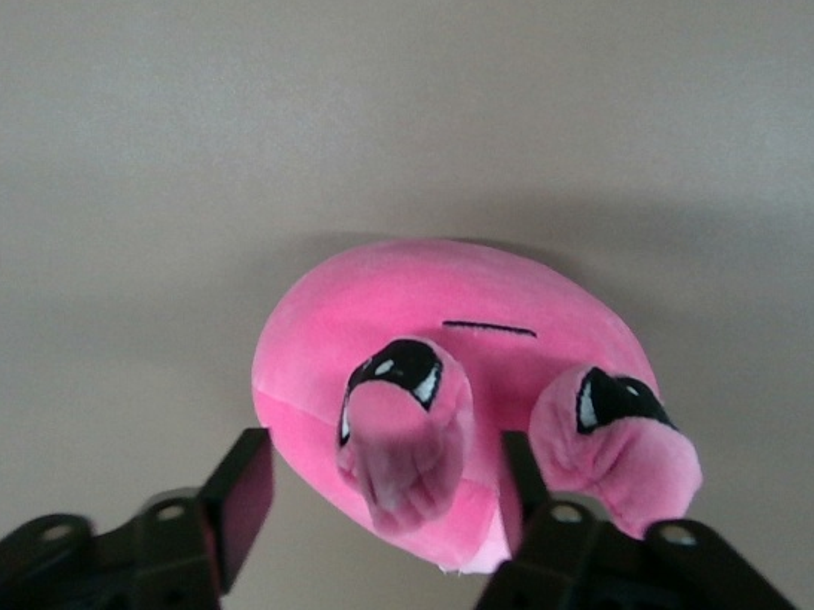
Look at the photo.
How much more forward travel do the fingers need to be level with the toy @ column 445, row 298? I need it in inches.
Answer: Roughly 2.2 inches ahead of the tips.
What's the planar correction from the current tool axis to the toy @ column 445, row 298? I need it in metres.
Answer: Shift 0.020 metres to the right and 0.043 metres up.
